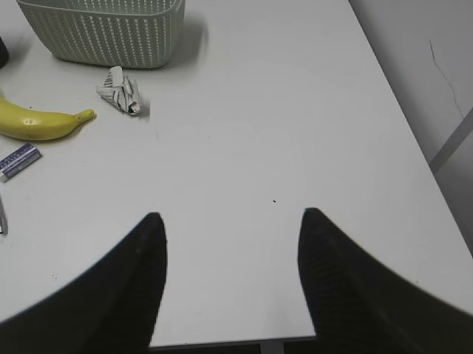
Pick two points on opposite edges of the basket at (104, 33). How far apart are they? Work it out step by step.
Actual size ≈ 18.3 cm
Edges: (36, 34), (179, 34)
Size in pixels = 179 - 36 = 143 px
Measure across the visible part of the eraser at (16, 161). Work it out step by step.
Actual size ≈ 2.1 cm
Edges: (11, 153), (22, 169)
Size in pixels = sqrt((22 - 11)^2 + (169 - 153)^2) = 19 px
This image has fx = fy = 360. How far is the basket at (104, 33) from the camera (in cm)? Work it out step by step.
Distance = focal length * actual size / size in pixels = 360 * 18.3 / 143 = 46.1 cm
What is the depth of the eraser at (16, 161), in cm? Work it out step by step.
Distance = focal length * actual size / size in pixels = 360 * 2.1 / 19 = 39.8 cm
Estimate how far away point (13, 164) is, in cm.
38.9
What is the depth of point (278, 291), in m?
0.33
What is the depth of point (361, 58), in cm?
54.0
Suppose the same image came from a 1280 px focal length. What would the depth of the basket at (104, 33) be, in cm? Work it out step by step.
Distance = focal length * actual size / size in pixels = 1280 * 18.3 / 143 = 163.8 cm
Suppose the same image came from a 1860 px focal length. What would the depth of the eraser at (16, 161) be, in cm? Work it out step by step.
Distance = focal length * actual size / size in pixels = 1860 * 2.1 / 19 = 205.6 cm
